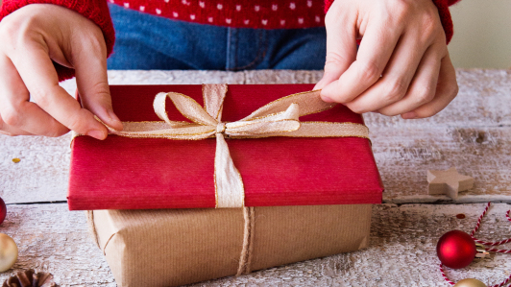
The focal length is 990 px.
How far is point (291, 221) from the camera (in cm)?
83.1
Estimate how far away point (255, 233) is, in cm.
82.3
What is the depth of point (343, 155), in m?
0.84
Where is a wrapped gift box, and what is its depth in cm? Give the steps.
Position in the image: (186, 197)
Edges: (68, 200), (379, 179)
Span in pixels = √((379 − 68)² + (200 − 179)²) = 312 px
Physical span ≈ 25.8 cm
Distance from the camera = focal length × physical span / span in pixels = 990 × 25.8 / 312 = 81.9 cm
